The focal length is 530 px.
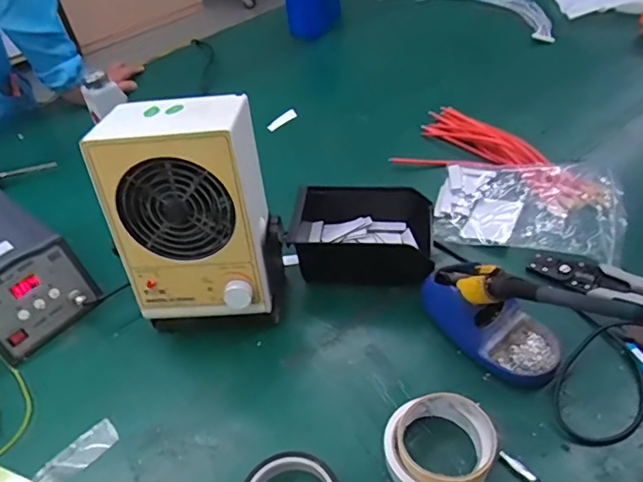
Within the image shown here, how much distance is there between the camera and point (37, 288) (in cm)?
62.2

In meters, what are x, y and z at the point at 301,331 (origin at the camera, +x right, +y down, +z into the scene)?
(-0.023, 0.102, 0.604)

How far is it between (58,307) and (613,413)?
60.8 cm

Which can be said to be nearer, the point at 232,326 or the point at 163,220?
the point at 163,220

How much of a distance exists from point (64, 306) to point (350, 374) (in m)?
0.352

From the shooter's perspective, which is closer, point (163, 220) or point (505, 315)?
point (163, 220)

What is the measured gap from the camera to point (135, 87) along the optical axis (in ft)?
3.371

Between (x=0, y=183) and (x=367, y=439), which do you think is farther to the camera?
(x=0, y=183)

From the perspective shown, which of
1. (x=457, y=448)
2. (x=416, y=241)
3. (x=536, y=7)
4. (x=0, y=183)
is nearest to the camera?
(x=457, y=448)

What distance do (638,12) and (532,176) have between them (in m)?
0.494

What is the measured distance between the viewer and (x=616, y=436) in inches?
19.21

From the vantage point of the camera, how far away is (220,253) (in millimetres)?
535

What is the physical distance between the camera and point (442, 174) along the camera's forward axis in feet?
2.486

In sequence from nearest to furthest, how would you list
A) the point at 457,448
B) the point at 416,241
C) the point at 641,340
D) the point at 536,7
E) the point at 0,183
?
1. the point at 457,448
2. the point at 641,340
3. the point at 416,241
4. the point at 0,183
5. the point at 536,7

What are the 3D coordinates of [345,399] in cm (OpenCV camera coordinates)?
(2.5, 16.0, 54.1)

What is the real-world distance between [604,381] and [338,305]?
285 millimetres

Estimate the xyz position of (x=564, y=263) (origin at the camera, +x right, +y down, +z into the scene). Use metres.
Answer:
(0.285, 0.026, 0.627)

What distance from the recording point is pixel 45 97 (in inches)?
42.06

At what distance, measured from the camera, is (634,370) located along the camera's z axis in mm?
534

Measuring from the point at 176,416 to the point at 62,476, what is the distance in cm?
17.3

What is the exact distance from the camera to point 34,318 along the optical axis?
62.2 centimetres

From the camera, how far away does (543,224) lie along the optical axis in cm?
64.9

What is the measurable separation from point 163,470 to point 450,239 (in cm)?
41.7
